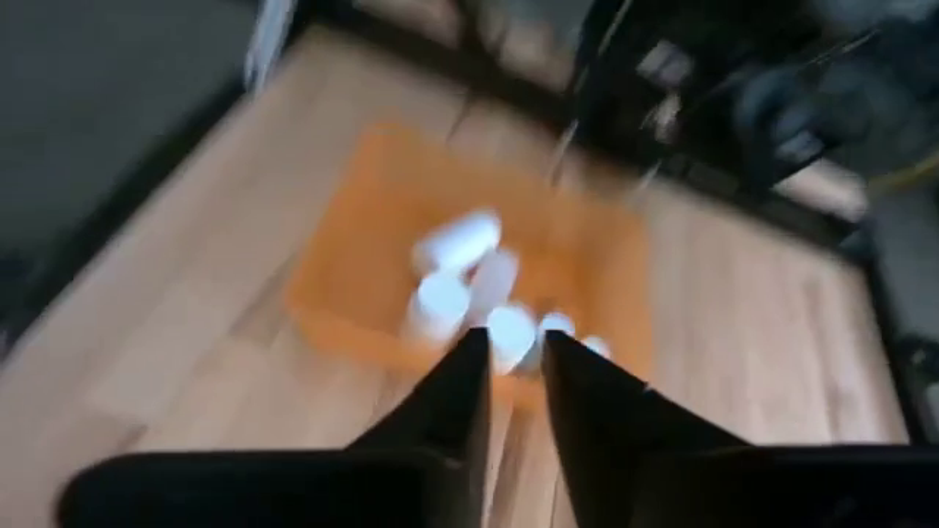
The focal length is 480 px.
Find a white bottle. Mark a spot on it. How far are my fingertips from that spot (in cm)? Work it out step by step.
Where the fingertips would meet: at (521, 347), depth ≈ 10.9 cm
White bottle: at (461, 241), depth ≈ 37.7 cm
Ahead = object depth - fingertip depth = 37.7 - 10.9 = 26.8 cm
Right of the fingertips ≈ -2.2 cm
Down from the fingertips ≈ -3.9 cm
Straight-line distance = √(ahead² + right² + down²) = √(26.8² + (-2.2)² + (-3.9)²) = 27.2 cm
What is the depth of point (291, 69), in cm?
47.5
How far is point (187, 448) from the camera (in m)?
0.28
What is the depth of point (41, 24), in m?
0.41
